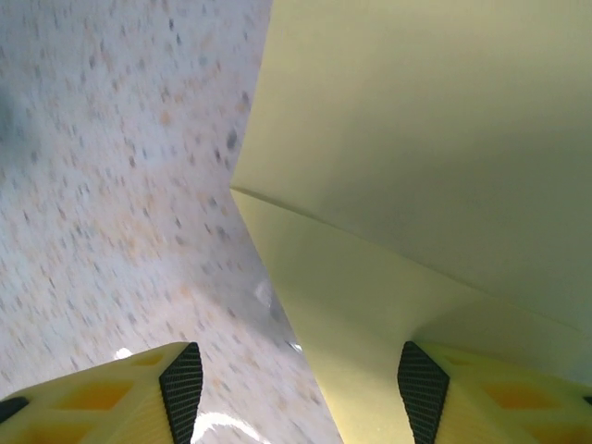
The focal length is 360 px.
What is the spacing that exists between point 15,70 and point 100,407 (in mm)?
143

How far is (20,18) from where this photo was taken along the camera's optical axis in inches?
5.39

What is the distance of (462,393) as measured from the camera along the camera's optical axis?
0.063 m

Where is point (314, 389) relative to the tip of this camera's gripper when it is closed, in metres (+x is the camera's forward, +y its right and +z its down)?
(0.013, 0.004, 0.014)

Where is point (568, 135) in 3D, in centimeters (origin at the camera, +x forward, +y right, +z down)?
(7.3, 5.5, -1.8)

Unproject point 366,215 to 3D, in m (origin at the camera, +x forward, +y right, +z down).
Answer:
(0.091, 0.017, -0.003)

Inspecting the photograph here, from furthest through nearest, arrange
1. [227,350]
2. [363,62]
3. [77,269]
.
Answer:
1. [77,269]
2. [227,350]
3. [363,62]

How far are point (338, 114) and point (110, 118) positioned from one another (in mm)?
83

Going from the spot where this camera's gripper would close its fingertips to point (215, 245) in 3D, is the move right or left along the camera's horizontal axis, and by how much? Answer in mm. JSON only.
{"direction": "left", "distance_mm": 27}

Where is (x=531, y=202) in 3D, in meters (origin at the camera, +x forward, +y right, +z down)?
(0.077, 0.050, -0.005)

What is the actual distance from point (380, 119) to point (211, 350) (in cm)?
8.9

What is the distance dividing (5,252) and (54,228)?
3.9 centimetres

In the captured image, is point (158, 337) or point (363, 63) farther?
point (158, 337)

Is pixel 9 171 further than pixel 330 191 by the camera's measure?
Yes

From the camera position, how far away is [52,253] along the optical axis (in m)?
0.148

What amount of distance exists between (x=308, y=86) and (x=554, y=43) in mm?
53

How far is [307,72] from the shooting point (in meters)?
0.093

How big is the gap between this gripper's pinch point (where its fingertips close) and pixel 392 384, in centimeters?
2.5

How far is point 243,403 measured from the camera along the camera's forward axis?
117 mm

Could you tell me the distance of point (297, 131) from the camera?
0.316 feet

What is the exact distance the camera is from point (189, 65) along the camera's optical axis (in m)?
0.109

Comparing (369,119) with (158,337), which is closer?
(369,119)

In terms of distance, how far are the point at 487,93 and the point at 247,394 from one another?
0.354ft

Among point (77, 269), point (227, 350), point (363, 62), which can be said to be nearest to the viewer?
point (363, 62)

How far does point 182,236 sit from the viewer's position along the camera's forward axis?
11.8 centimetres

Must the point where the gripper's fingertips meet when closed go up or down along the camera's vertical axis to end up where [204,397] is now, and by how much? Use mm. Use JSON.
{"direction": "down", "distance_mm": 24}

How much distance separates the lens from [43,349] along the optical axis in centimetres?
15.9
